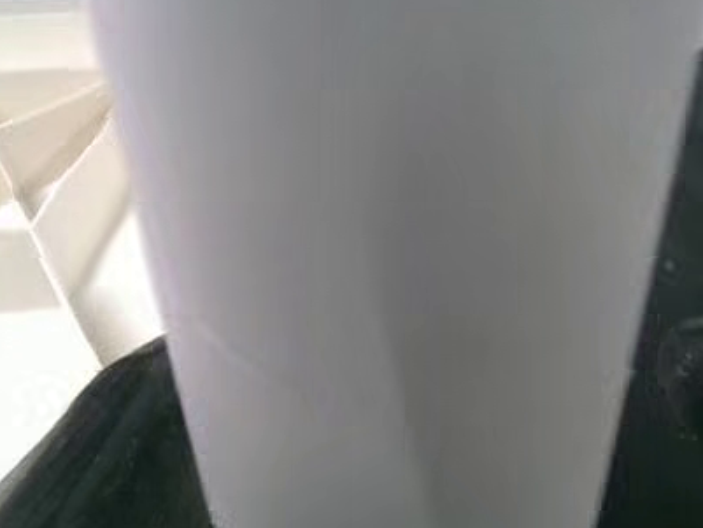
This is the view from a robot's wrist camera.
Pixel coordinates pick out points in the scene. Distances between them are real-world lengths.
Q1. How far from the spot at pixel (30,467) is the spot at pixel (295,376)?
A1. 0.029 m

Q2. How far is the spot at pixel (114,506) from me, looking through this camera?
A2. 0.064 m

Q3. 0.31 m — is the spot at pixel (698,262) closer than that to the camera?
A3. yes

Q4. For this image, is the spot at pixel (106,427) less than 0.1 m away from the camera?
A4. yes

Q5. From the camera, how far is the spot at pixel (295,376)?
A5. 0.055 m

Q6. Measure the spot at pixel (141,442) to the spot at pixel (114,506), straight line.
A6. 0.007 m

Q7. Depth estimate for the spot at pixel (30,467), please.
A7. 0.066 m

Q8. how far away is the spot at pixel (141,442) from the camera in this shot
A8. 0.069 m

